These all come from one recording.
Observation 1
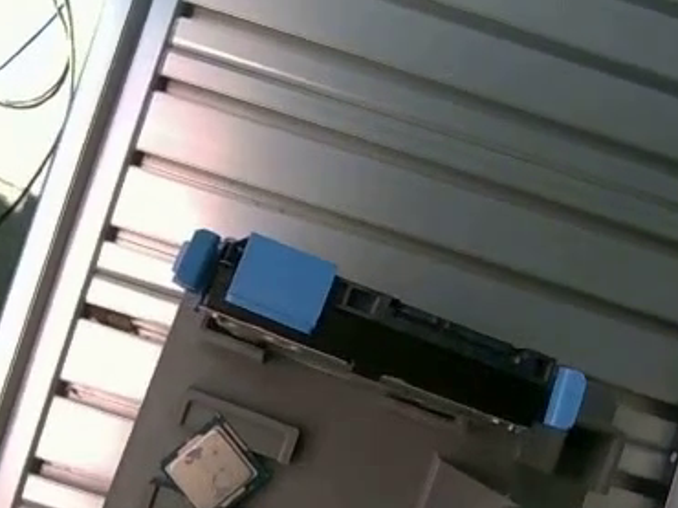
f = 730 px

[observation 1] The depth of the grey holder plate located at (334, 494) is 34.9 centimeters.
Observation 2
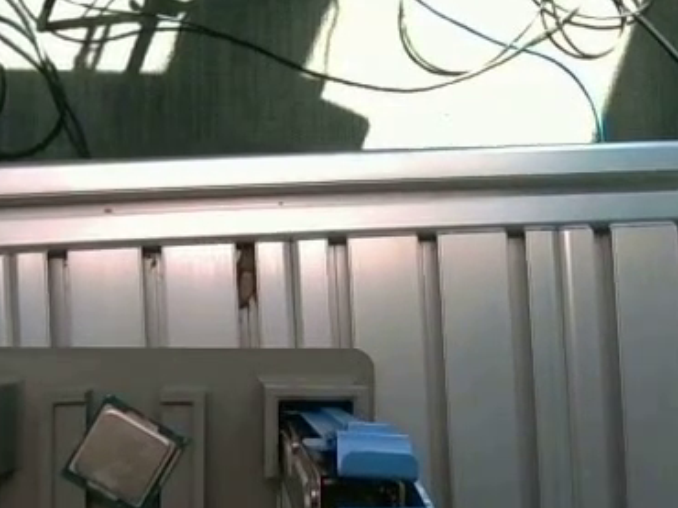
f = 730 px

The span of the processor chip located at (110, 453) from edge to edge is 3.8 centimeters.
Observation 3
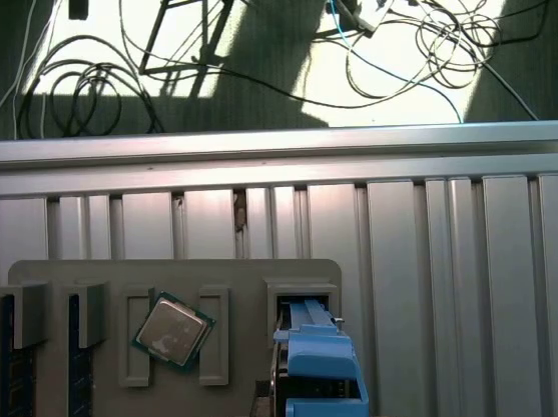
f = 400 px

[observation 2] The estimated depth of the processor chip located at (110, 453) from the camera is 28.7 centimeters.
